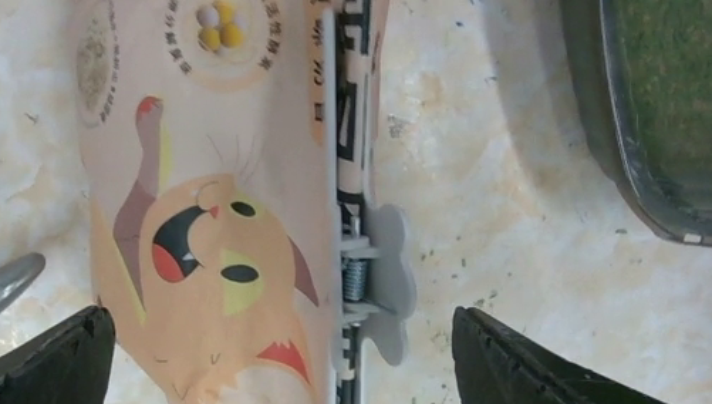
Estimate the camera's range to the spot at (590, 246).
376 mm
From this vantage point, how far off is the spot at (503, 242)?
363 mm
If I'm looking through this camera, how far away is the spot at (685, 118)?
274 mm
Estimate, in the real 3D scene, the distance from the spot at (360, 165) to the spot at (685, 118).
167 mm
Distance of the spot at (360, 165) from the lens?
177 mm
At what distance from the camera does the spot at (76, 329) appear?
119 mm
